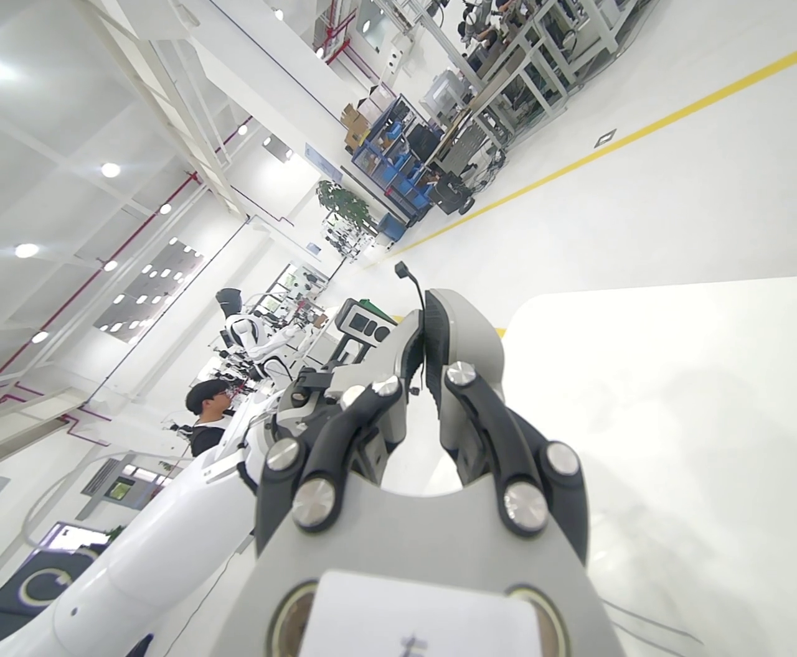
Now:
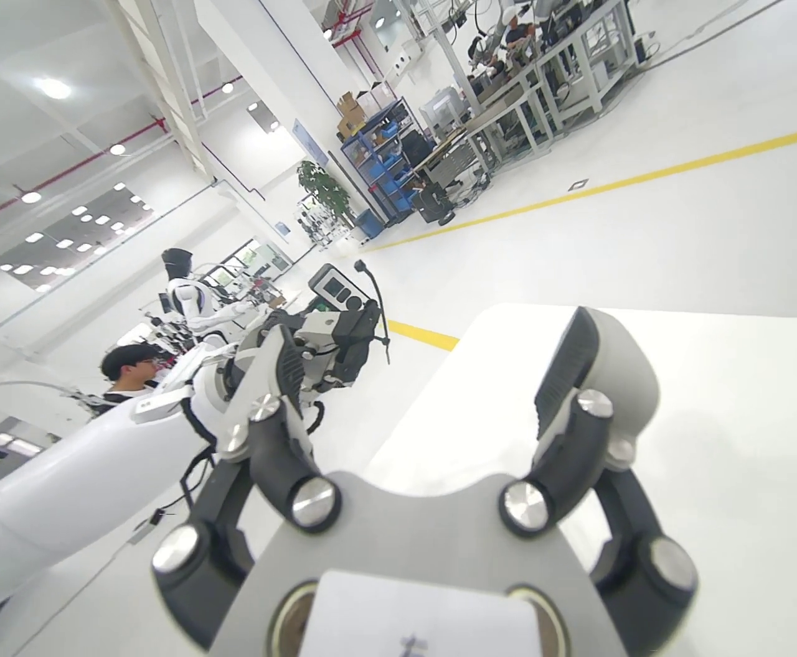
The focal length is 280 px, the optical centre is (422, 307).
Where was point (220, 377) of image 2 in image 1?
[268, 432]
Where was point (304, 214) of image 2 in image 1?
[330, 231]
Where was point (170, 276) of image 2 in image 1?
[226, 314]
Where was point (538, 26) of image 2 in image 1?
out of view
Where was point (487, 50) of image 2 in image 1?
[478, 22]
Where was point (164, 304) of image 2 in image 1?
[226, 340]
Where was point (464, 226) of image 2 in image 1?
[486, 210]
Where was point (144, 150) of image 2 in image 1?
[186, 204]
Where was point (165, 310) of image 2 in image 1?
[228, 344]
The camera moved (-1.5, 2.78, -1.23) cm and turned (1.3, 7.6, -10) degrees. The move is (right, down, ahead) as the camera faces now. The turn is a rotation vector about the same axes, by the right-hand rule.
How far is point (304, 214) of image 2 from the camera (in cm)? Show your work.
In image 1: (330, 231)
Lens distortion: small
Without the rotation = (330, 231) rotated by (-1.3, -7.6, 10) degrees = (303, 215)
Disparity in x = 303 - 304 = -1 px, too small to triangulate
Estimated depth ~ 589.1 cm
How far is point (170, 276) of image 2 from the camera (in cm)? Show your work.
In image 1: (226, 314)
Lens distortion: small
Without the rotation = (226, 314) rotated by (-1.3, -7.6, 10) degrees = (166, 280)
Disparity in x = 166 - 170 = -4 px, too small to triangulate
Estimated depth ~ 213.6 cm
